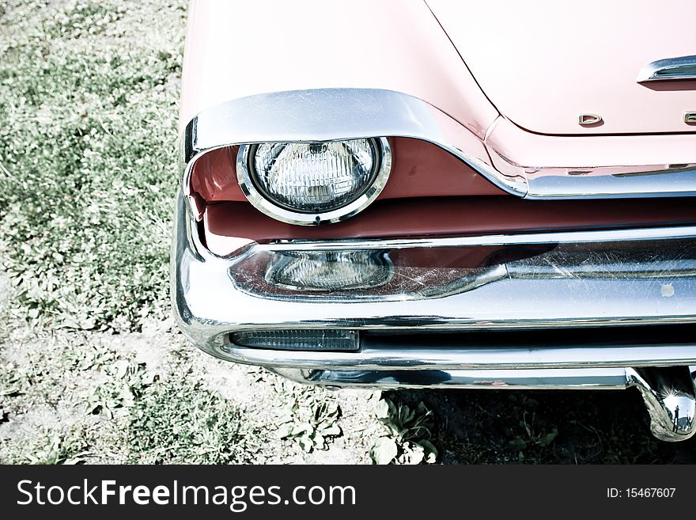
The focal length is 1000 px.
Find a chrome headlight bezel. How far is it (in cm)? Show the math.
Position in the image: (314, 216)
Endpoints: (244, 194), (385, 184)
Apparent size = √((385 - 244)² + (194 - 184)²) = 141 px
Real size ≈ 19.3 cm
Depth = focal length · real size / apparent size = 1000 · 19.3 / 141 = 136.9 cm
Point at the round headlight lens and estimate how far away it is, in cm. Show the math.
Position in the image: (314, 172)
Endpoints: (252, 176), (377, 169)
Apparent size = √((377 - 252)² + (176 - 169)²) = 125 px
Real size ≈ 17.0 cm
Depth = focal length · real size / apparent size = 1000 · 17.0 / 125 = 136.0 cm
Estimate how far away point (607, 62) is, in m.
1.38
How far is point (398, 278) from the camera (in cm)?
137.5
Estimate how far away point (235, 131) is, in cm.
129.4
